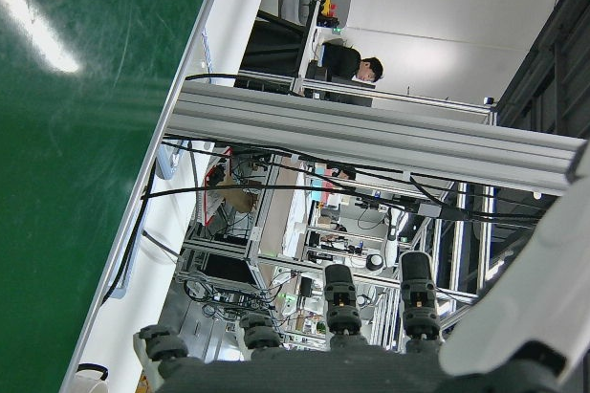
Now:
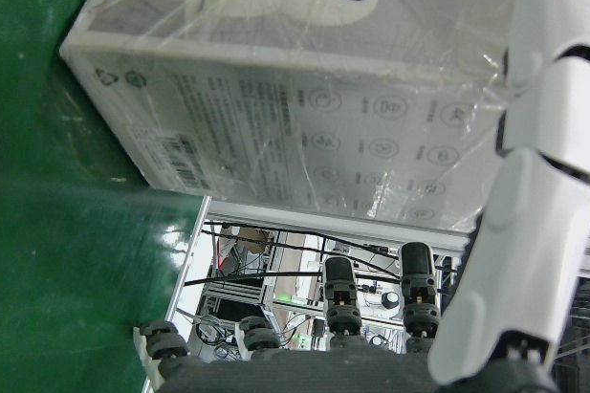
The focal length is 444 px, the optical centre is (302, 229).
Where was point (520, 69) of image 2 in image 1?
out of view
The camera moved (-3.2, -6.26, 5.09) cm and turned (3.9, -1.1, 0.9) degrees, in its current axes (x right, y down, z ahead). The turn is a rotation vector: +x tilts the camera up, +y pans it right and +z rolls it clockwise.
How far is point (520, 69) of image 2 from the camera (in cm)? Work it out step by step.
Match in image 1: out of view, so can't triangulate
Estimated depth ≈ 8.3 cm
